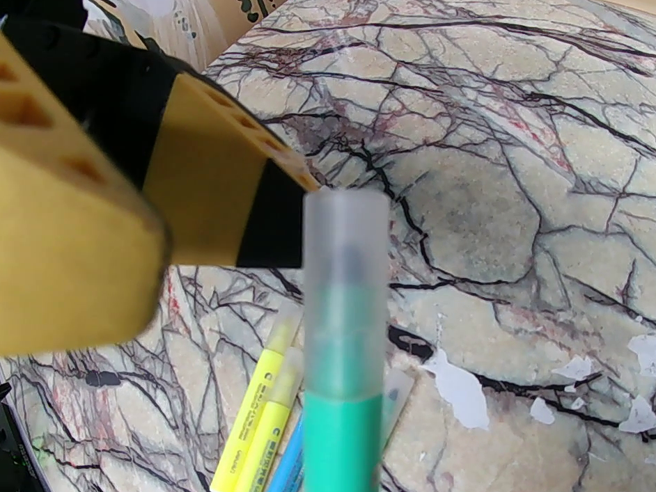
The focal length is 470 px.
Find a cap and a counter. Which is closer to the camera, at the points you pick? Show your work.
Cap: pixel (345, 241), depth ≈ 7.7 cm
Counter: pixel (568, 213), depth ≈ 26.8 cm
Depths: 7.7 < 26.8
Closer: cap
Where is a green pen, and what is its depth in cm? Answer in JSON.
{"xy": [342, 464], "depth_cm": 7.9}
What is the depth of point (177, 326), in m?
0.340
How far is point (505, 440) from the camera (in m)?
0.221
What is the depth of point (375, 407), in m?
0.080
